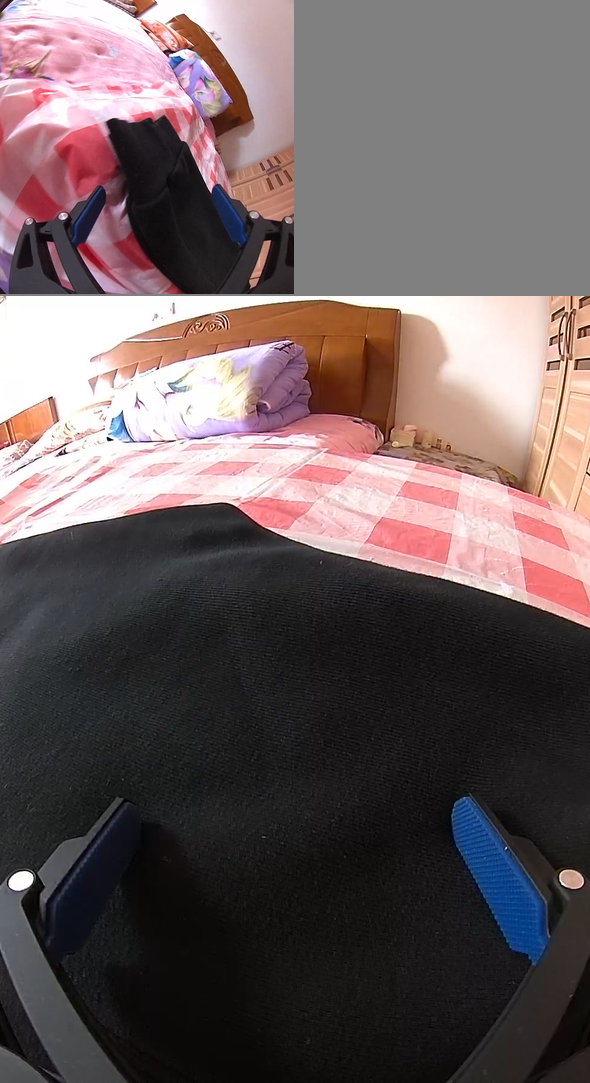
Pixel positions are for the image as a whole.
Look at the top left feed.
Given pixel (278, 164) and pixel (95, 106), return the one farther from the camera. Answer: Pixel (278, 164)
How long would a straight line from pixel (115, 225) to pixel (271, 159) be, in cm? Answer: 203.6 cm
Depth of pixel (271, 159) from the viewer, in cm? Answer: 129.6 cm
